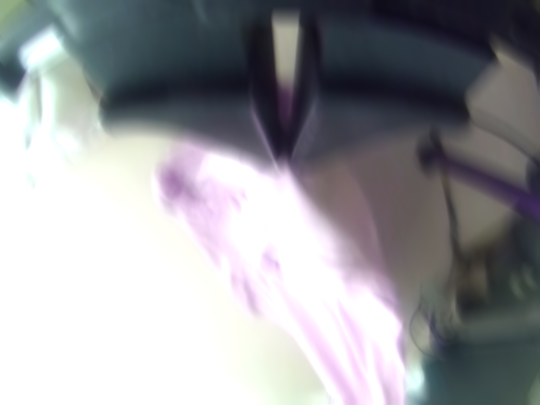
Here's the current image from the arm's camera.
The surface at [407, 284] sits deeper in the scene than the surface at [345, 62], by 43.1 cm.
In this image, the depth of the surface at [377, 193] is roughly 39.5 cm.
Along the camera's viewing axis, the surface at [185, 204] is 35.9 cm out.
